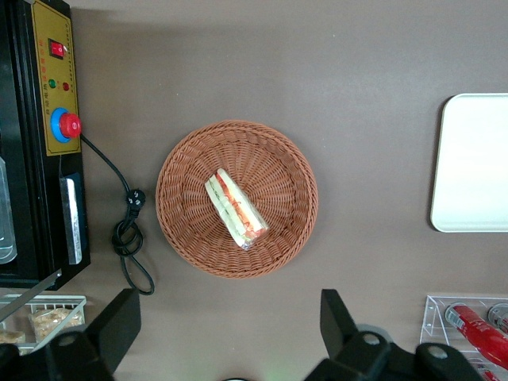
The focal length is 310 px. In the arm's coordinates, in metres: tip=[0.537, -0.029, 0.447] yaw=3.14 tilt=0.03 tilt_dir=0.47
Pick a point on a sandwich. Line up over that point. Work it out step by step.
Sandwich: pixel (236, 209)
Spot straight below the gripper: (253, 182)
Offset right in the picture ≈ -0.028 m
Offset up in the picture ≈ -0.035 m
Picture right, in the arm's axes = (cos(yaw), sin(yaw)) = (cos(3.14), sin(3.14)) = (-1.000, 0.002)
Picture up, in the arm's axes = (-sin(yaw), cos(yaw)) = (-0.002, -1.000)
Move = offset right · picture right + offset up · picture up = -0.028 · (-1.000, 0.002) + (-0.035) · (-0.002, -1.000) = (0.028, 0.035) m
Goal = tip + move = (0.537, -0.029) + (0.028, 0.035) = (0.565, 0.006) m
Length of the move = √(0.028² + 0.035²) = 0.045 m
Lined up before moving (within 0.02 m)? 0.045 ≥ 0.02, so no
